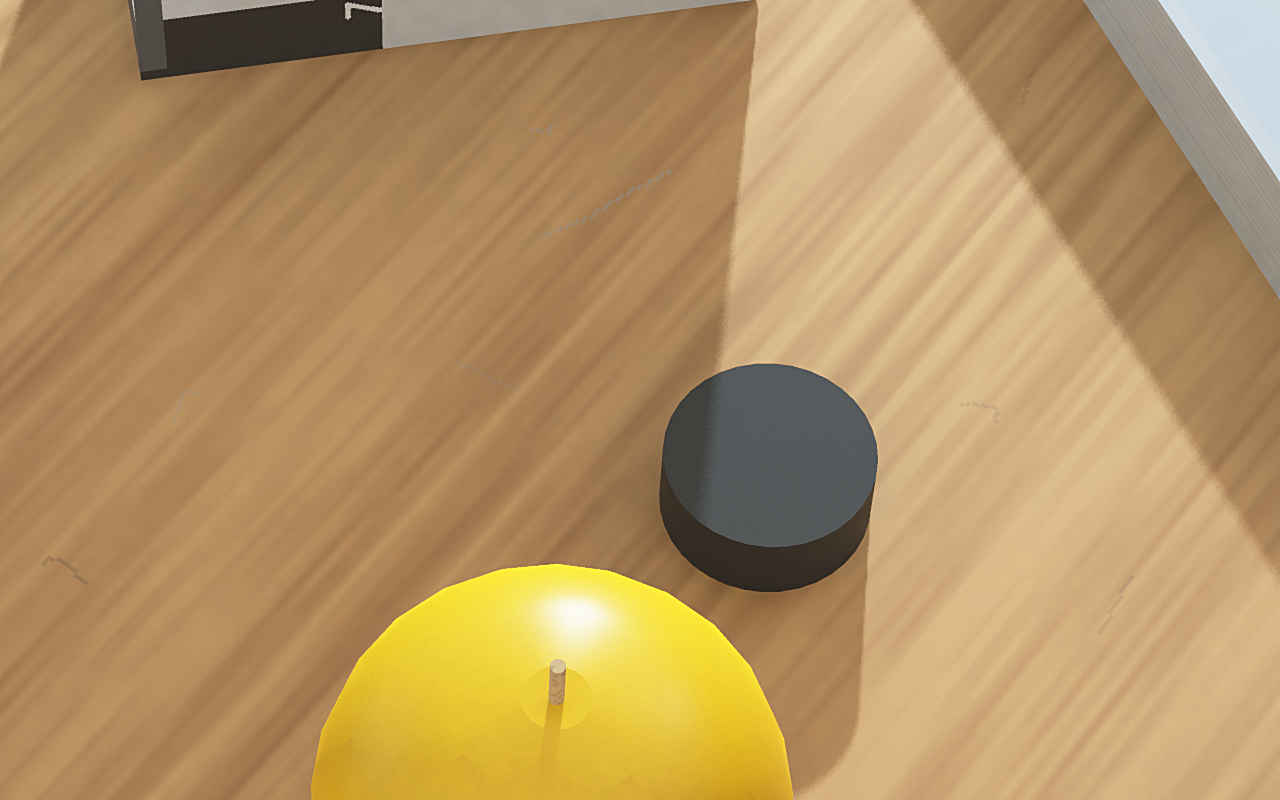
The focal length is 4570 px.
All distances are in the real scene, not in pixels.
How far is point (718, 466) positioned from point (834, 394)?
0.026 metres

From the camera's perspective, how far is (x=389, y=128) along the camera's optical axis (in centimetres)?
84.8

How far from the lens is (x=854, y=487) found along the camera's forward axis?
0.791 meters

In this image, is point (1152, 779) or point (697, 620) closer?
point (697, 620)

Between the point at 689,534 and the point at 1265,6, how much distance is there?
0.165 m

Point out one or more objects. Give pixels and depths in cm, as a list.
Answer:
- cap [767,477]: 79.1 cm

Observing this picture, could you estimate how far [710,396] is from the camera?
0.800m

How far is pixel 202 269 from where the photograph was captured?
0.829 meters

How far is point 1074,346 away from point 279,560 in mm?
150

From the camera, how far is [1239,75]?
0.857 meters

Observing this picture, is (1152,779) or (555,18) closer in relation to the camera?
(1152,779)

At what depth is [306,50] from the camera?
2.796 feet

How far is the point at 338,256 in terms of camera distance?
0.832m

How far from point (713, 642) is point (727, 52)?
171 mm

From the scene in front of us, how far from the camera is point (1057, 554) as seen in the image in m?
0.804

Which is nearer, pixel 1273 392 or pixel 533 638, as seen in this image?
pixel 533 638

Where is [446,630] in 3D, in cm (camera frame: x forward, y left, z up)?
(71.6, 3.0, -3.6)

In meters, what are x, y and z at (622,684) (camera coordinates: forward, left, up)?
(0.707, 0.003, -0.044)
